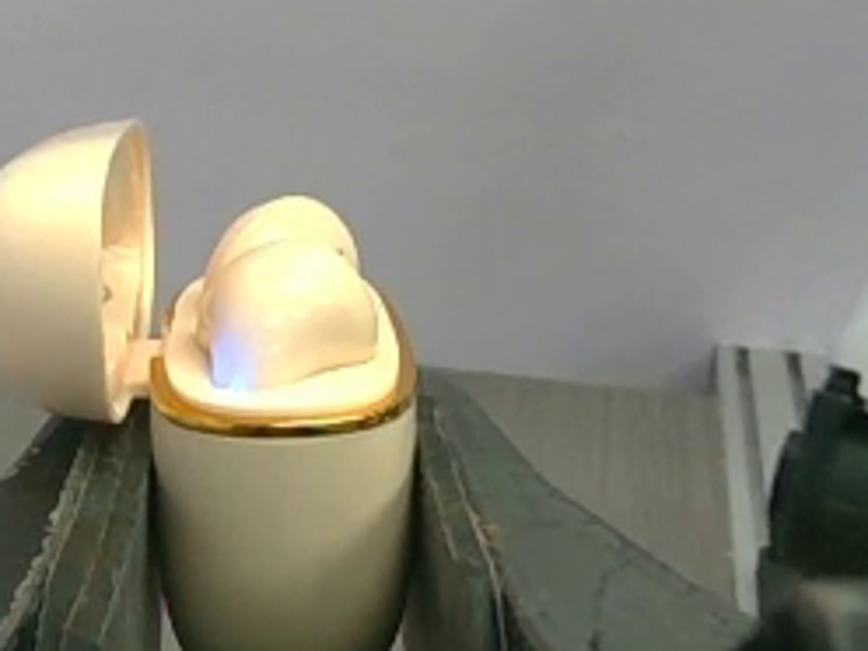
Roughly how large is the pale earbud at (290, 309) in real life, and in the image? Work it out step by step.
Actual span ≈ 1.5 cm
Edges: (196, 337), (367, 287)
Span in the image = √((367 - 196)² + (337 - 287)²) = 178 px
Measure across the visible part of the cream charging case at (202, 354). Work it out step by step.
Actual span ≈ 5.0 cm
Edges: (50, 142), (398, 629)
Span in the image = √((398 - 50)² + (629 - 142)²) = 599 px
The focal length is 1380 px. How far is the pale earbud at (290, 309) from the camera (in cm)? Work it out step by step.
Distance = focal length · actual span / span in the image = 1380 · 1.5 / 178 = 11.6 cm
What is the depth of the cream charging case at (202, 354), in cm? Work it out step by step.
Distance = focal length · actual span / span in the image = 1380 · 5.0 / 599 = 11.5 cm
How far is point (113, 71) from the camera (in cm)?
83.7
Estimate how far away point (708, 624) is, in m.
0.077
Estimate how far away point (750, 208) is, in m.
0.792
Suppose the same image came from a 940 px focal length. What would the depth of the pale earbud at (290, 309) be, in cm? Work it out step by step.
Distance = focal length · actual span / span in the image = 940 · 1.5 / 178 = 7.9 cm
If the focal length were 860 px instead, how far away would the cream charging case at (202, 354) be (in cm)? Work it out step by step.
Distance = focal length · actual span / span in the image = 860 · 5.0 / 599 = 7.2 cm
